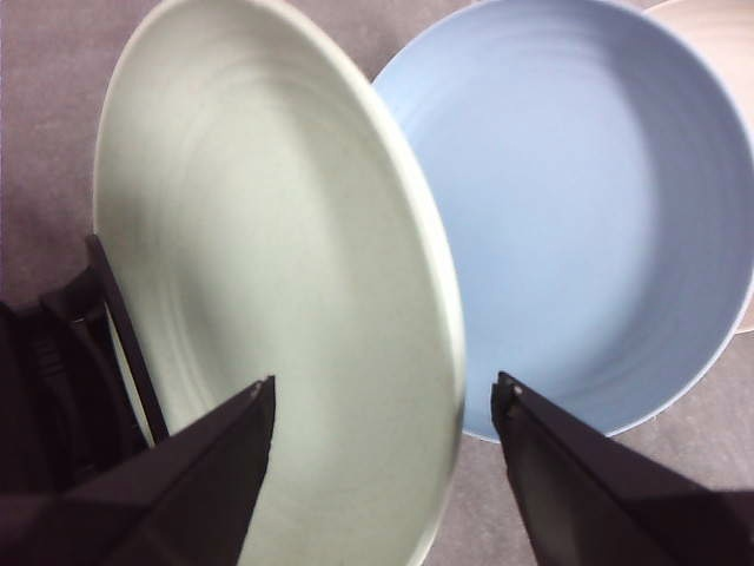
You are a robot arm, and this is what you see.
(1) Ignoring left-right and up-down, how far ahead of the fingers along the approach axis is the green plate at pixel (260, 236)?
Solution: 6.7 cm.
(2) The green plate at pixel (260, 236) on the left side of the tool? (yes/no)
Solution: Yes.
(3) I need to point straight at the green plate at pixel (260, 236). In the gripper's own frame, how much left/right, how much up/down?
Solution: 4.4 cm left, 2.2 cm up.
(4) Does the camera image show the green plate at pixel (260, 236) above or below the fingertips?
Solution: Above.
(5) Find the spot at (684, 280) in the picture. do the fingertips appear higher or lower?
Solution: Lower.
